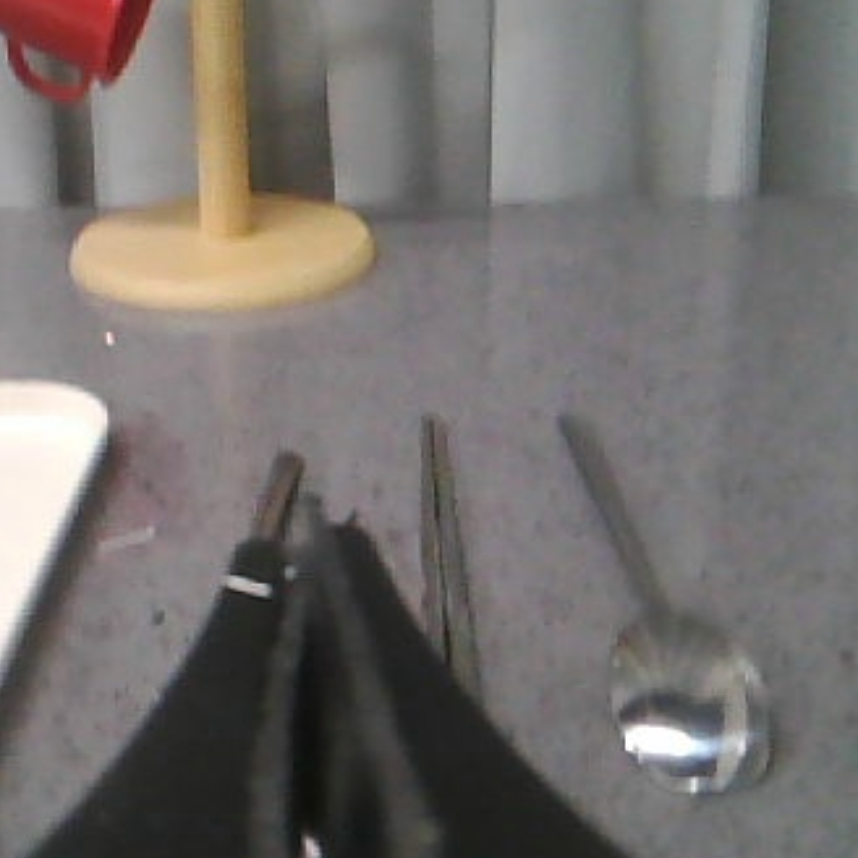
From the spoon at (691, 702), the jaws are off to the left as seen in the photo.
Gripper direction (vertical, image) to get away from the spoon at (691, 702): up.
